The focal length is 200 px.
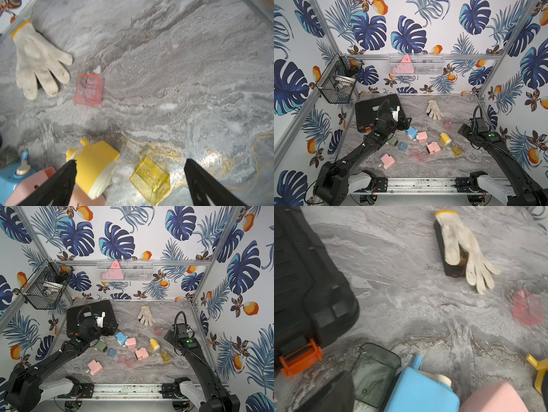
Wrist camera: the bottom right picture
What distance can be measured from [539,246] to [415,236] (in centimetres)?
42.8

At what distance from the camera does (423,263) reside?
1.285 ft

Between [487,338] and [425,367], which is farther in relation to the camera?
[487,338]

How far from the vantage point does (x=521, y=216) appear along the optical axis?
60.5 cm

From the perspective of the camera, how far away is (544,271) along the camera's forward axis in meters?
0.502

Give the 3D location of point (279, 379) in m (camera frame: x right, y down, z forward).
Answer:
(-0.141, 0.069, 0.267)

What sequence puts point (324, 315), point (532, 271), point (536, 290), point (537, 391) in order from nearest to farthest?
point (324, 315) < point (537, 391) < point (536, 290) < point (532, 271)

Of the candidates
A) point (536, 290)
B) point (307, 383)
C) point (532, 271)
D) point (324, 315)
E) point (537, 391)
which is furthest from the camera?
point (532, 271)

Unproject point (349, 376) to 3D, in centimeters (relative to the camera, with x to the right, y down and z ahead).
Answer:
(-2.8, 2.9, 10.8)

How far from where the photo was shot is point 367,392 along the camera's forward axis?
27.9 cm

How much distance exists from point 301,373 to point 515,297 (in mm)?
401

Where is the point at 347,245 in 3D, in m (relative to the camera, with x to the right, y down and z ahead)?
(-0.110, -0.107, 0.361)

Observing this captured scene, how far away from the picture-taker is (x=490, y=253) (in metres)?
0.466

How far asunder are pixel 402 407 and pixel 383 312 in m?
0.139

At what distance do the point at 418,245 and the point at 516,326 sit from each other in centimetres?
26.0

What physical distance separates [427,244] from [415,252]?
0.040 metres

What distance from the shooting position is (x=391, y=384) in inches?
10.83

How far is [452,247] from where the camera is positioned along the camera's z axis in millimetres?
374

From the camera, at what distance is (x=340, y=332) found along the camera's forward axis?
26.0 centimetres

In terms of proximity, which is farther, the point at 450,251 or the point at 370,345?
the point at 450,251

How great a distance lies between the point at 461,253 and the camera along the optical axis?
38.1cm

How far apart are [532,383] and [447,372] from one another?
0.166m

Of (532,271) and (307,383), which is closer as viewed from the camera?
(307,383)
